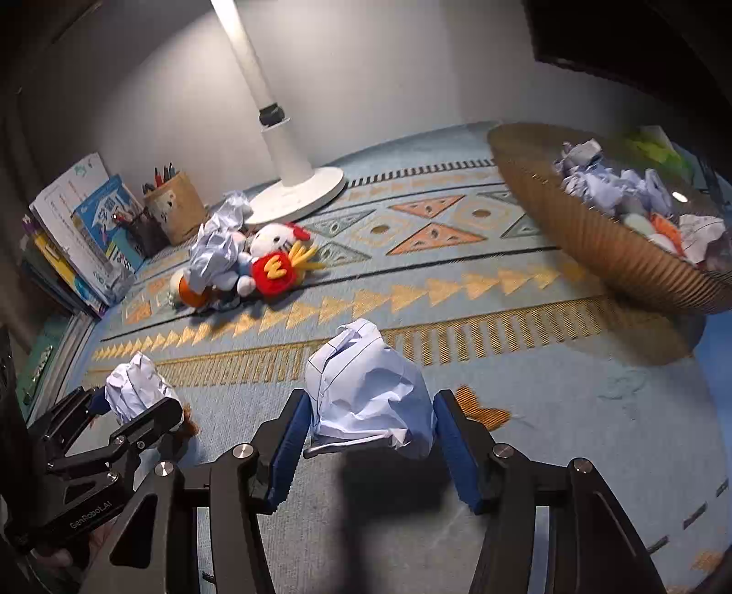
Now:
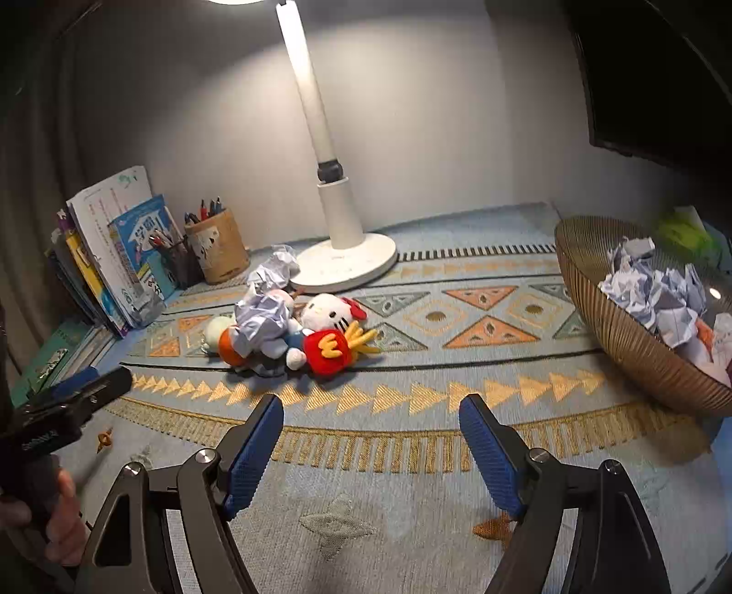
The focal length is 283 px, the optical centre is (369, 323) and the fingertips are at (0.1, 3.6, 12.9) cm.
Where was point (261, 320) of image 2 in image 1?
[210, 256]
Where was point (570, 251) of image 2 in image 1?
[510, 154]
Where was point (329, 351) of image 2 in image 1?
[274, 272]
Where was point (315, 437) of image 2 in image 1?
[267, 354]
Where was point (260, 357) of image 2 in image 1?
[216, 293]
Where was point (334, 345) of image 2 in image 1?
[278, 266]
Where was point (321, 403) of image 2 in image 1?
[272, 323]
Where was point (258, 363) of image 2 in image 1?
[215, 299]
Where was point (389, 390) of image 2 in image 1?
[333, 300]
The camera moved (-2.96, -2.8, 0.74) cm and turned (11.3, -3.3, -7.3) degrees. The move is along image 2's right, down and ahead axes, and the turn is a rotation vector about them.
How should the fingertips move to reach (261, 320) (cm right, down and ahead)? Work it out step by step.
Match in image 1: (210, 256)
Lens distortion: too large to triangulate
Depth ≈ 21.2 cm
Right of the camera ≈ -8.5 cm
Down from the camera ≈ -0.2 cm
Offset = (right, down, depth) − fingertips = (-8.5, -0.2, 21.2) − (0.1, 3.6, 12.9) = (-8.6, -3.8, 8.3) cm
Between the fingers? no
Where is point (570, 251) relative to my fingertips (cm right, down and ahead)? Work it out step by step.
Match in image 1: (510, 154)
Lens distortion: too large to triangulate
Depth ≈ 21.5 cm
Right of the camera ≈ 19.4 cm
Down from the camera ≈ -7.0 cm
Offset = (right, down, depth) − fingertips = (19.4, -7.0, 21.5) − (0.1, 3.6, 12.9) = (19.3, -10.6, 8.6) cm
Between the fingers? no
